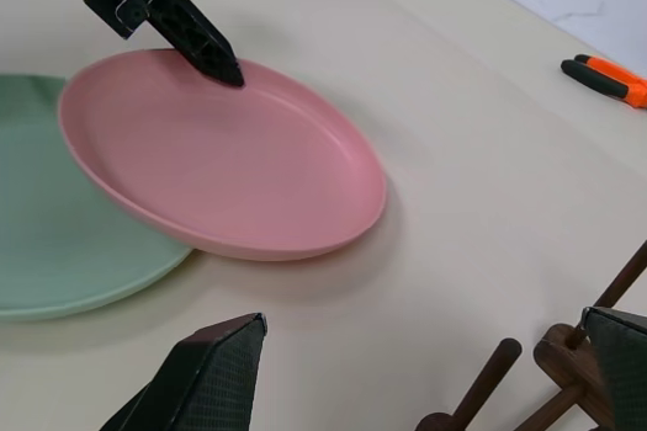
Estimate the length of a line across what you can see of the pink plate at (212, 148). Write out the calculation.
Actual span ~ 19.1 cm
Endpoints: (74, 79), (370, 227)
Span in pixels = sqrt((370 - 74)**2 + (227 - 79)**2) = 331 px
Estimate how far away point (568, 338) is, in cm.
27.0
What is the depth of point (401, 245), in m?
0.314
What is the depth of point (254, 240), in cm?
28.1
